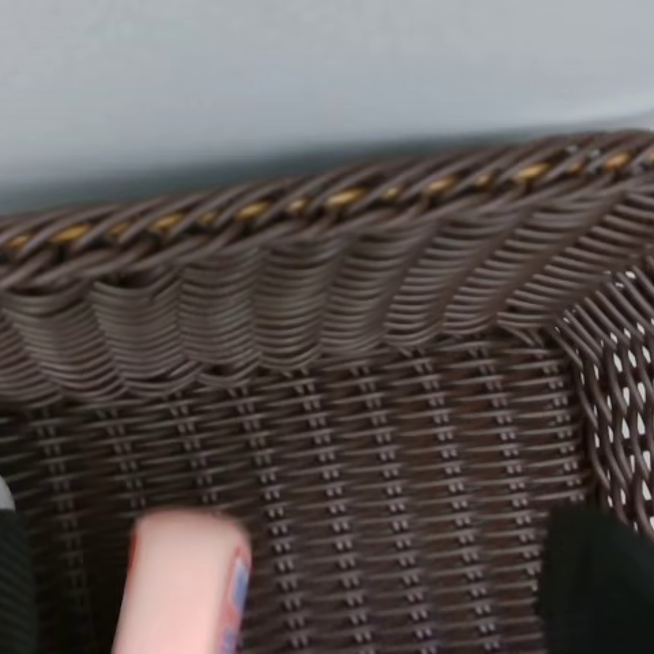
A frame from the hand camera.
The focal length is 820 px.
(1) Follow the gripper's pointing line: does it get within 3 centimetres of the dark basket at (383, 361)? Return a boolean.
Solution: false
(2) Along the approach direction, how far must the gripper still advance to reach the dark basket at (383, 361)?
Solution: Measured along the approach axis, the fingertips are short of the dark basket at (383, 361) by 14.5 centimetres.
